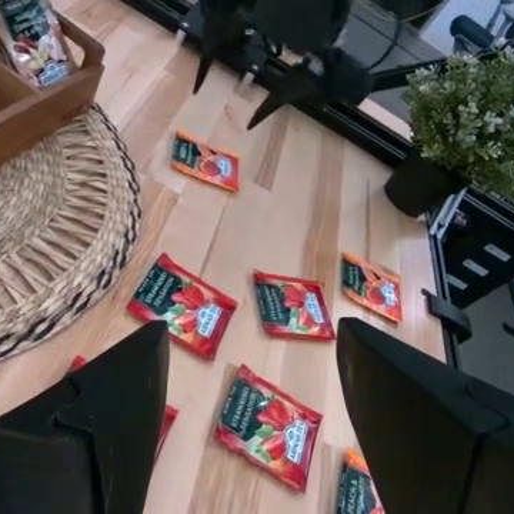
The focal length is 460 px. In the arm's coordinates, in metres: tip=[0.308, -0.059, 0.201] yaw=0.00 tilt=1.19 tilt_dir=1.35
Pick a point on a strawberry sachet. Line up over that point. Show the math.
Strawberry sachet: at (266, 429)
Going straight down, the gripper lands: below the image
Offset right in the image ≈ 0.132 m
Offset up in the image ≈ 0.083 m
Image right, in the arm's axes = (cos(yaw), sin(yaw)) = (cos(0.00), sin(0.00)) = (1.000, 0.000)
Image up, in the arm's axes = (-sin(yaw), cos(yaw)) = (0.000, 1.000)
Move = offset right · image right + offset up · image up = 0.132 · (1.000, 0.000) + 0.083 · (0.000, 1.000) = (0.132, 0.083) m
Goal = tip + move = (0.308, -0.059) + (0.132, 0.083) = (0.440, 0.024) m
Distance to move = √(0.132² + 0.083²) = 0.156 m
Lined up already (within 0.02 m)? 0.156 ≥ 0.02, so no
